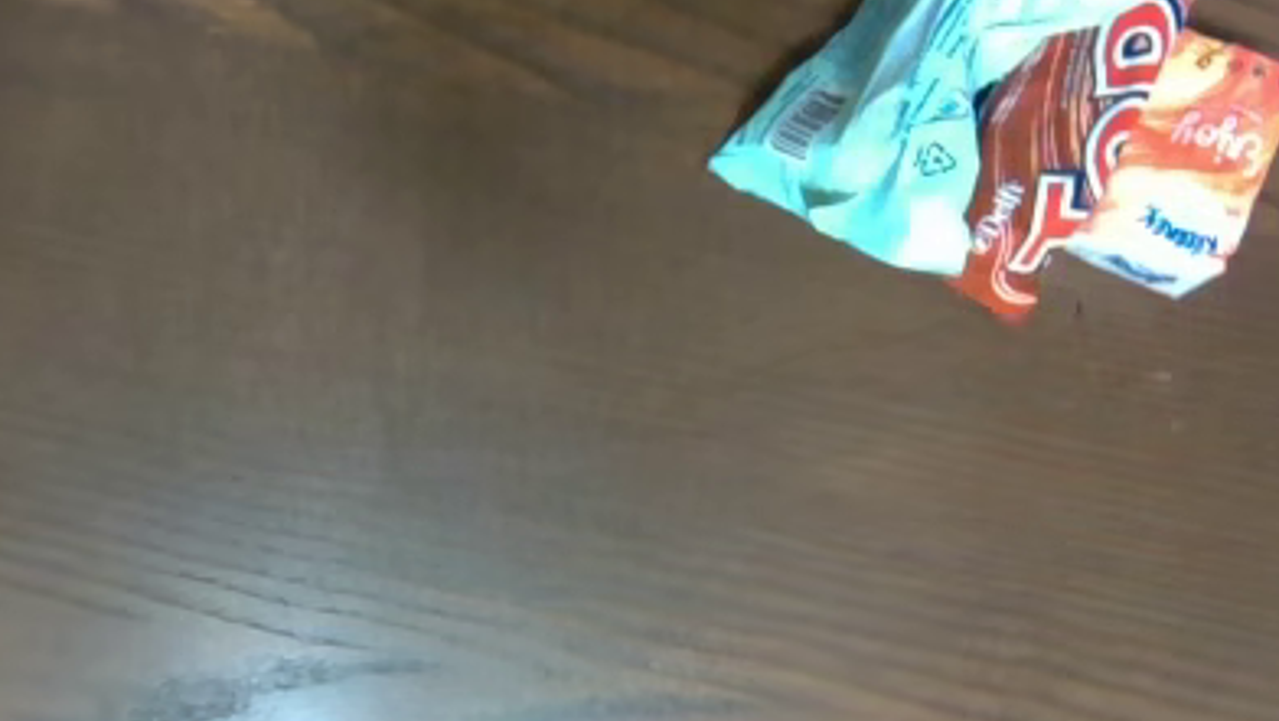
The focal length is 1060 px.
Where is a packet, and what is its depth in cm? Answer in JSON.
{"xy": [1166, 226], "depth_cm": 31.4}
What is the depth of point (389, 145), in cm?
32.1
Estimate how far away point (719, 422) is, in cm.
33.9
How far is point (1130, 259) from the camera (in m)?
0.32
